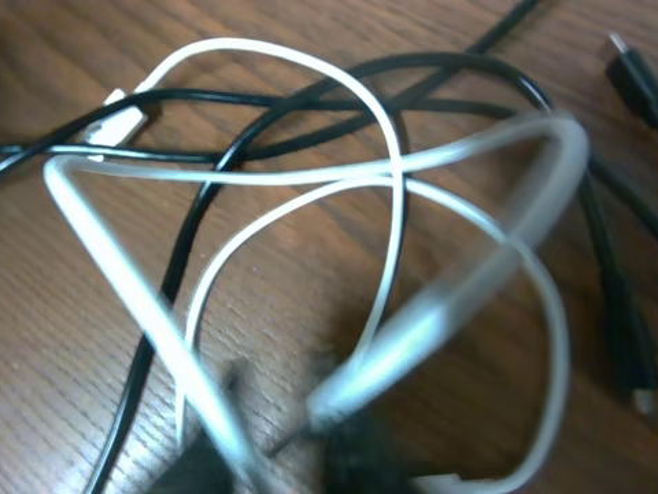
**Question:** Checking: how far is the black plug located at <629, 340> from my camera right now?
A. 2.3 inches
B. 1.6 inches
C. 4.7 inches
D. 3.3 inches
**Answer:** C

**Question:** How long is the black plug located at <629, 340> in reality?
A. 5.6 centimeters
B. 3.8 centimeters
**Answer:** B

